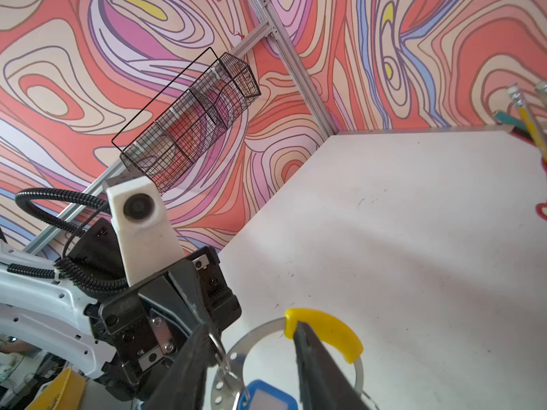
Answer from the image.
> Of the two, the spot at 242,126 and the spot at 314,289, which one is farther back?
the spot at 242,126
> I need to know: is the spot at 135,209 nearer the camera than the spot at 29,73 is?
yep
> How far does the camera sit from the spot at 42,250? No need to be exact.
approximately 547mm
